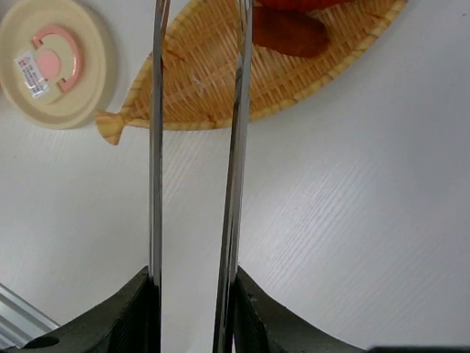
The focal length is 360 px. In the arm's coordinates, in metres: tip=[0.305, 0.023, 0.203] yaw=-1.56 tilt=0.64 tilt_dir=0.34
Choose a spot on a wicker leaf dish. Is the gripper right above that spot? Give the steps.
Wicker leaf dish: at (200, 82)
Spot straight below the gripper: (242, 191)
Error right in the image ~ -0.036 m
Error up in the image ~ 0.092 m
Image right, in the arm's axes = (cos(yaw), sin(yaw)) = (cos(-1.56), sin(-1.56)) = (0.011, -1.000)
Image up, in the arm's axes = (-sin(yaw), cos(yaw)) = (1.000, 0.011)
Move = error right * image right + error up * image up = -0.036 * (0.011, -1.000) + 0.092 * (1.000, 0.011) = (0.092, 0.037) m
Target = tip + move = (0.305, 0.023) + (0.092, 0.037) = (0.397, 0.060) m
Distance to move = sqrt(0.092**2 + 0.037**2) = 0.099 m
Lined up (within 0.02 m)? 0.099 >= 0.02, so no
